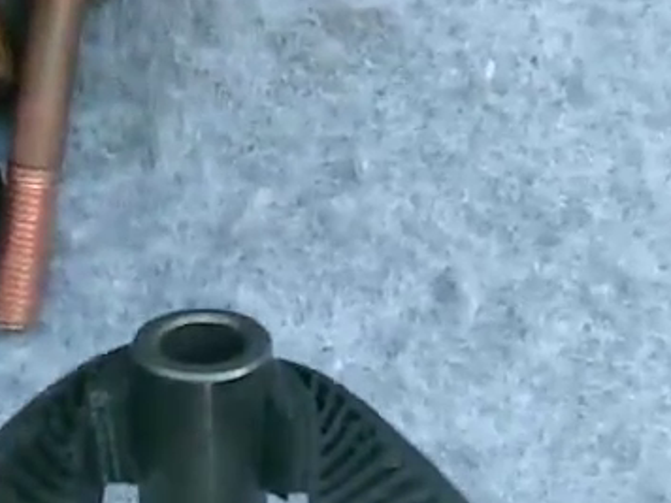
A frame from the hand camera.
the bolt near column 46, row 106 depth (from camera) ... 14.5 cm
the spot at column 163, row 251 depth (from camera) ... 15.9 cm
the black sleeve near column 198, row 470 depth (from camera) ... 11.1 cm
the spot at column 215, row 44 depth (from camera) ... 15.4 cm
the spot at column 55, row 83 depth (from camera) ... 14.5 cm
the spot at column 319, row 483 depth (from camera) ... 9.9 cm
